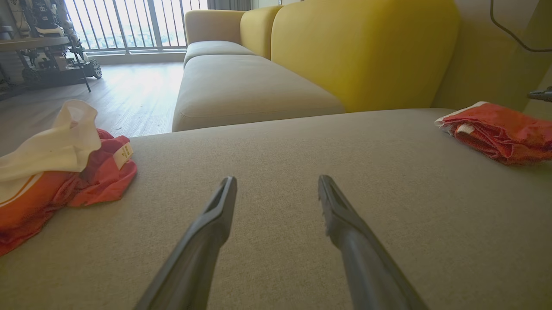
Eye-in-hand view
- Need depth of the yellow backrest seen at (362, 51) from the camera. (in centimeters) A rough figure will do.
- Approximately 68 cm.
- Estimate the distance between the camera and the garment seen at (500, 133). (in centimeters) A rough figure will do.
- Estimated at 34 cm.
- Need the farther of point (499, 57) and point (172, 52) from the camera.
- Point (172, 52), I'd say.
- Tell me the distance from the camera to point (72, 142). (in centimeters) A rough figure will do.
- It's roughly 24 cm from the lens.
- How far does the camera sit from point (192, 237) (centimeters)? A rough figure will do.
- I'd estimate 7 cm.
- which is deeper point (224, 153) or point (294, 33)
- Point (294, 33) is further away.
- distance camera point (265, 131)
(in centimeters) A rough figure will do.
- Roughly 40 cm from the viewpoint.
